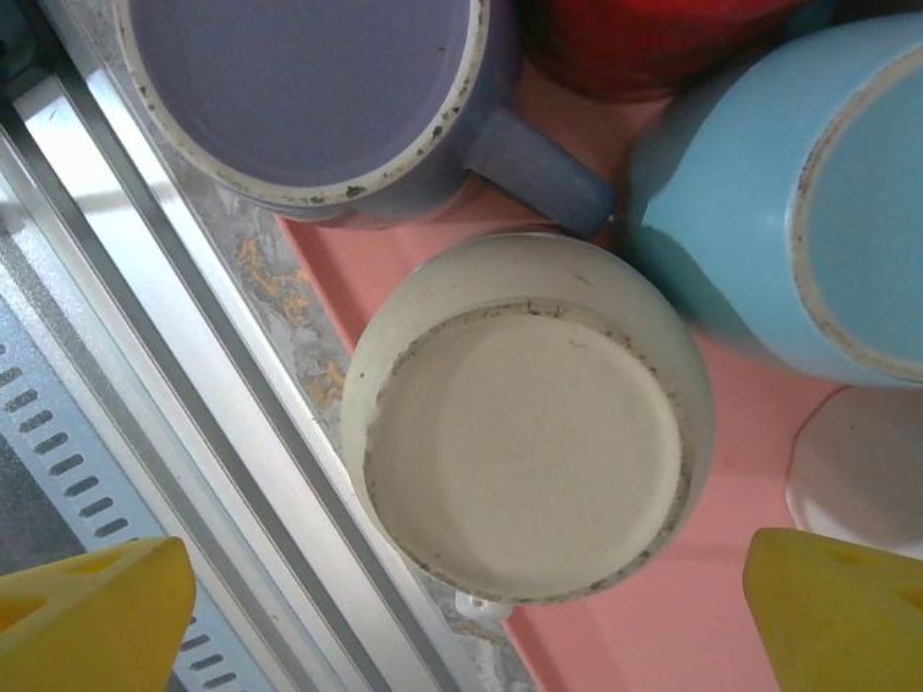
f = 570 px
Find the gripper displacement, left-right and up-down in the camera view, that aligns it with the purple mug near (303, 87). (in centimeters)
3.2cm left, 7.1cm up.
